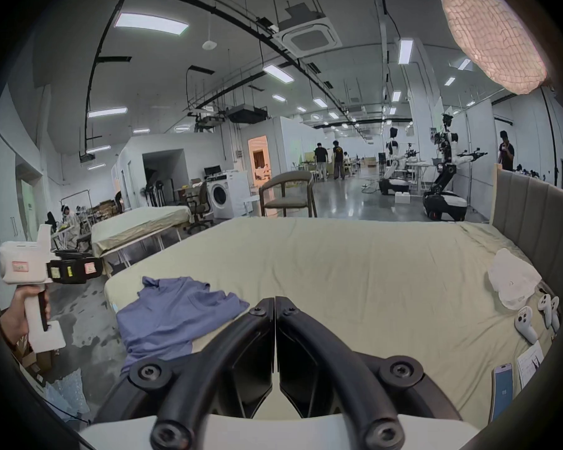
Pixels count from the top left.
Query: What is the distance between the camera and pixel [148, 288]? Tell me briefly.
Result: That's 1.8 ft.
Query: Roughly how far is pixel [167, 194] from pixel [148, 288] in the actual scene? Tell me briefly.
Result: About 26.2 ft, straight-line.
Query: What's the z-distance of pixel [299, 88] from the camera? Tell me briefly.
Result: It's about 20.6 ft away.
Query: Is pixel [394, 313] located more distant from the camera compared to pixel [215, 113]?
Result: No.
